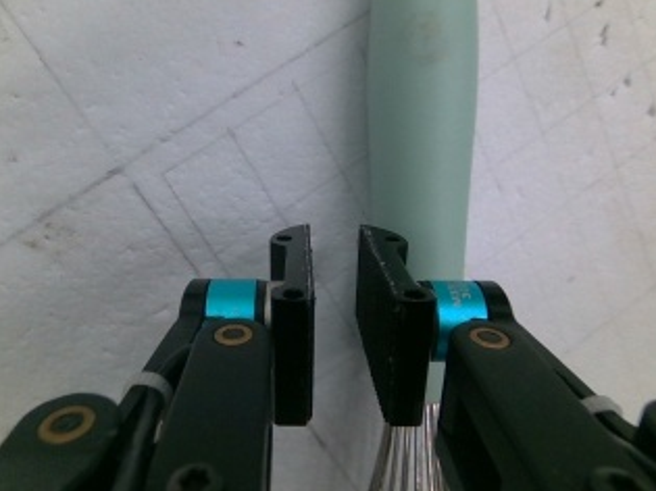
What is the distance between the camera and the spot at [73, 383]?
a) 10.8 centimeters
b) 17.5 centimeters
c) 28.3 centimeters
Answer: a)
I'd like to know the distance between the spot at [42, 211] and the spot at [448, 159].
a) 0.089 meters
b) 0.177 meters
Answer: a)
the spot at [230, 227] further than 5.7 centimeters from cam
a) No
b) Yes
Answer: b)
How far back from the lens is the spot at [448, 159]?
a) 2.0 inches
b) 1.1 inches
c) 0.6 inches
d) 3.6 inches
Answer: d)
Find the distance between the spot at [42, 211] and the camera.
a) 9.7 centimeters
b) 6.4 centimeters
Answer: a)
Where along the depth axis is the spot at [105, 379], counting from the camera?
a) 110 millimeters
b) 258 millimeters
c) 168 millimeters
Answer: a)
